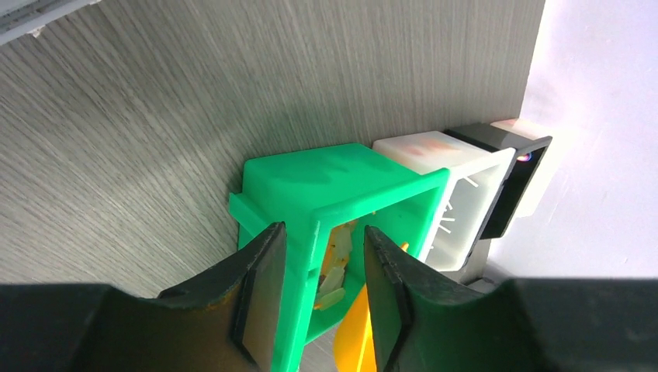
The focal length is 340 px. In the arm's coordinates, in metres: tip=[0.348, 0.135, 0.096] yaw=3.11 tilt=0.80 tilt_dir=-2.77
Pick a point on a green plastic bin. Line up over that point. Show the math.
Green plastic bin: pixel (313, 189)
Going straight down, the gripper lands at: (309, 218)
Offset right in the picture ≈ 0.015 m
Offset up in the picture ≈ 0.002 m
Picture right, in the arm's axes = (cos(yaw), sin(yaw)) = (cos(3.11), sin(3.11)) = (-1.000, 0.032)
Picture up, in the arm's axes = (-sin(yaw), cos(yaw)) = (-0.032, -1.000)
Move = offset right * picture right + offset up * picture up = 0.015 * (-1.000, 0.032) + 0.002 * (-0.032, -1.000) = (-0.015, -0.002) m
Goal = tip + move = (0.348, 0.135) + (-0.015, -0.002) = (0.333, 0.133) m
Length of the move = sqrt((-0.015)^2 + (-0.002)^2) = 0.015 m
Lined up before moving (within 0.02 m)? 0.015 < 0.02, so yes
